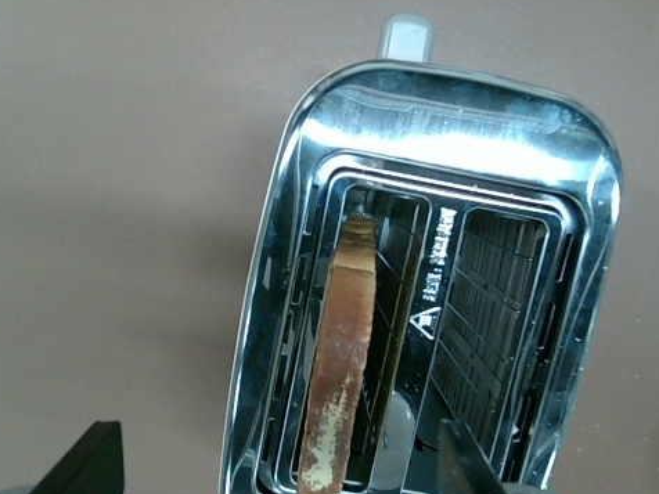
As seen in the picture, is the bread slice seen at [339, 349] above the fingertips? yes
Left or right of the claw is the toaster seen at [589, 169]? right
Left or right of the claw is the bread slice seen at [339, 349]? right
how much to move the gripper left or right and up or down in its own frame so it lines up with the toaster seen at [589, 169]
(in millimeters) 126 mm to the right, 82 mm up
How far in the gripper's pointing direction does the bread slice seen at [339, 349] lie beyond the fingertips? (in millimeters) 29 mm
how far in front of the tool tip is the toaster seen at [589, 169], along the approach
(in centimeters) 7 cm
